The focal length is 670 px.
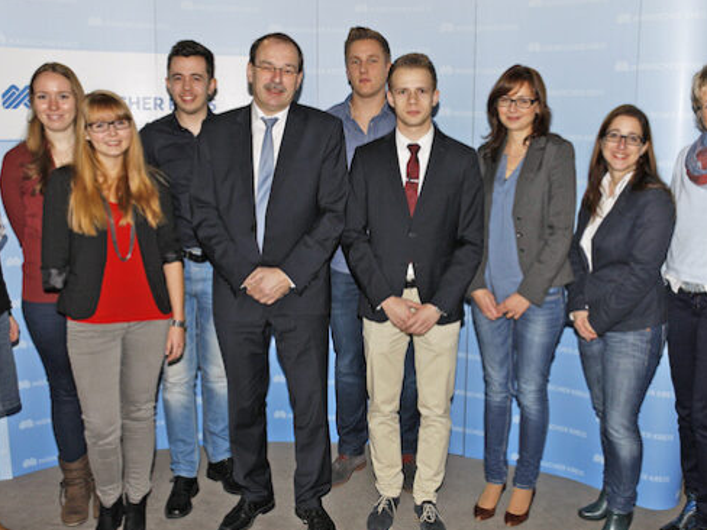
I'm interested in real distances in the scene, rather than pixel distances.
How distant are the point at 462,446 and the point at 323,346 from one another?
4.98 ft

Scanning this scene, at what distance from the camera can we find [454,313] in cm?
300

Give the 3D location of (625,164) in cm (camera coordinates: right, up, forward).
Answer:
(116, 43, 291)

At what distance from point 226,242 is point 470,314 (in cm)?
179

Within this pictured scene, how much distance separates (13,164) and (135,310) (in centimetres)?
100

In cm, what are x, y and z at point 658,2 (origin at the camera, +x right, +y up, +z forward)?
(143, 124, 321)

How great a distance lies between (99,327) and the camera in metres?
2.70

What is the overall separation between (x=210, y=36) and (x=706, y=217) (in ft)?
9.20

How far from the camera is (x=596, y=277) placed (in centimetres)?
300

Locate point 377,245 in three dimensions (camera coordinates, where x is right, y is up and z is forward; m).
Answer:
(0.11, 0.09, 3.01)

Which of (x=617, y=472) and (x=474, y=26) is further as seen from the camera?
(x=474, y=26)

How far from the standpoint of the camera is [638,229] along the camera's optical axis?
113 inches

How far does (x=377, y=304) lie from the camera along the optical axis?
2.96 metres

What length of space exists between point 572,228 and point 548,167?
291 millimetres

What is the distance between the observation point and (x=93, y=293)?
2.68 meters

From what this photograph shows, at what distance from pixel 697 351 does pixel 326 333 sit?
5.23 ft

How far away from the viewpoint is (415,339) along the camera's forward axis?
3.08 metres

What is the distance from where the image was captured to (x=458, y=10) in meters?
3.82

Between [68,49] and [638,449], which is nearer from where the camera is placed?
[638,449]

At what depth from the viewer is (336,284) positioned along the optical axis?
3.55m
